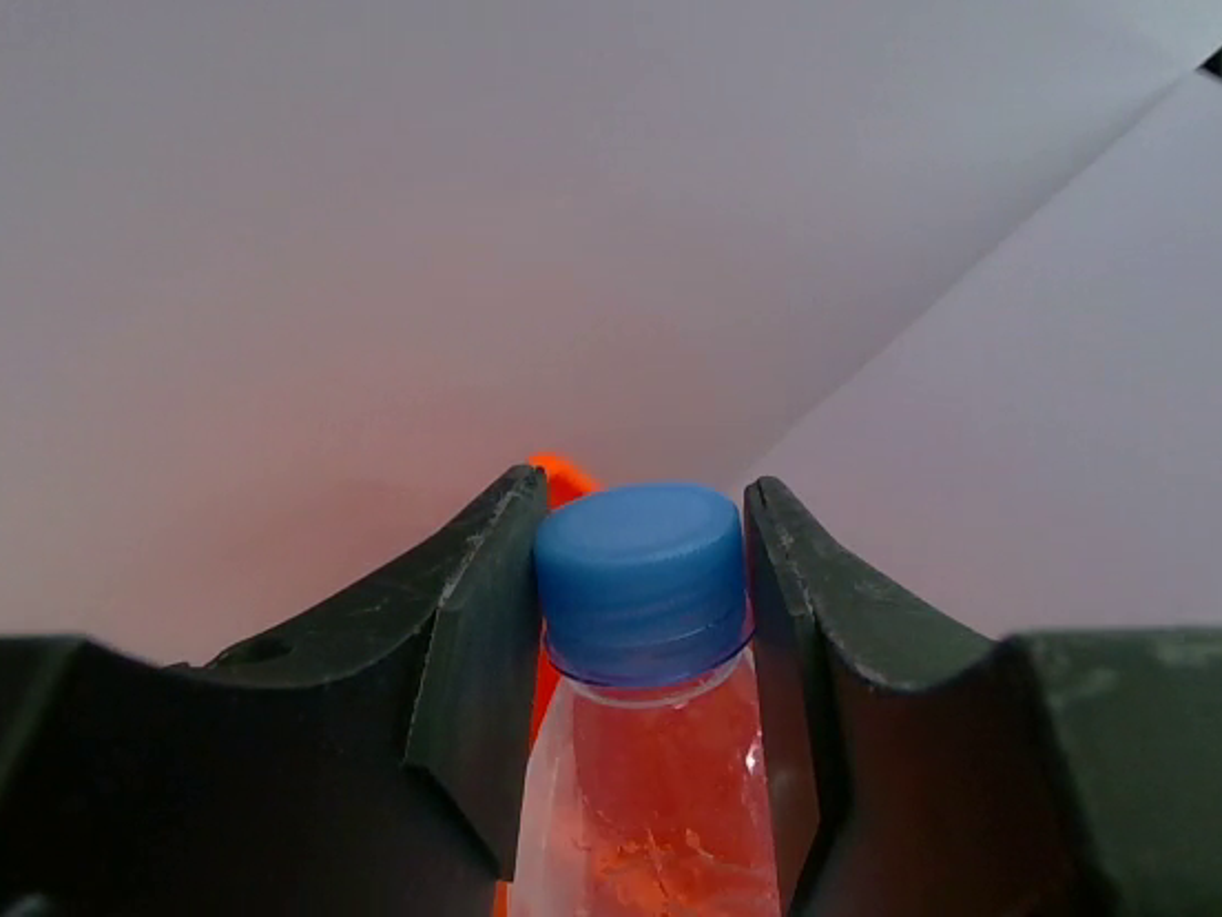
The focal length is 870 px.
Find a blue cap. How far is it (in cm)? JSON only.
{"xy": [643, 585], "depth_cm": 12.6}
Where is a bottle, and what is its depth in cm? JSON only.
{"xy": [647, 789], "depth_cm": 14.1}
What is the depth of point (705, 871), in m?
0.140
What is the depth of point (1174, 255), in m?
0.694
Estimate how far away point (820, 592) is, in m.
0.092
